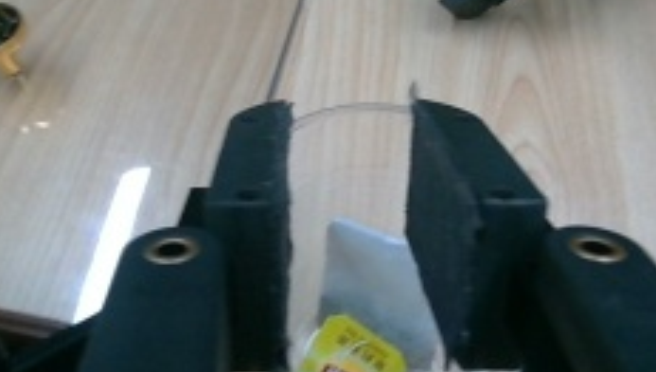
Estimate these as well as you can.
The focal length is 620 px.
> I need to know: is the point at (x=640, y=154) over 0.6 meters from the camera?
no
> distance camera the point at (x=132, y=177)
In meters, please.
0.256 meters
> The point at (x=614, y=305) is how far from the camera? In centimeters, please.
6.8 centimeters
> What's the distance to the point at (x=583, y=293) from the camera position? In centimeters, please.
7.0 centimeters
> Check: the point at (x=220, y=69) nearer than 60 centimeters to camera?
yes
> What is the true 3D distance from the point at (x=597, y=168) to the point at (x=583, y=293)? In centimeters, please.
19.8 centimeters
